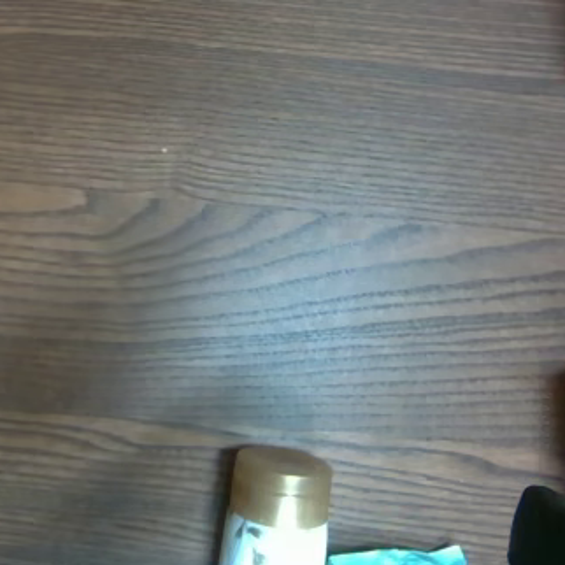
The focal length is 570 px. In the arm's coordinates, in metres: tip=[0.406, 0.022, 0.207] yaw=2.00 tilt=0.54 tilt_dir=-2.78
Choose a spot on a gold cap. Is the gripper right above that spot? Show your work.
Gold cap: at (281, 479)
Spot straight below the gripper: (184, 413)
Error right in the image ≈ 0.044 m
Error up in the image ≈ -0.027 m
Image right, in the arm's axes = (cos(yaw), sin(yaw)) = (cos(2.00), sin(2.00)) = (-0.416, 0.909)
Image up, in the arm's axes = (-sin(yaw), cos(yaw)) = (-0.909, -0.416)
Move = error right × image right + error up × image up = 0.044 × (-0.416, 0.909) + (-0.027) × (-0.909, -0.416) = (0.006, 0.051) m
Target = tip + move = (0.406, 0.022) + (0.006, 0.051) = (0.412, 0.073) m
Distance to move = √(0.006² + 0.051²) = 0.051 m
Lined up (within 0.02 m)? 0.051 ≥ 0.02, so no
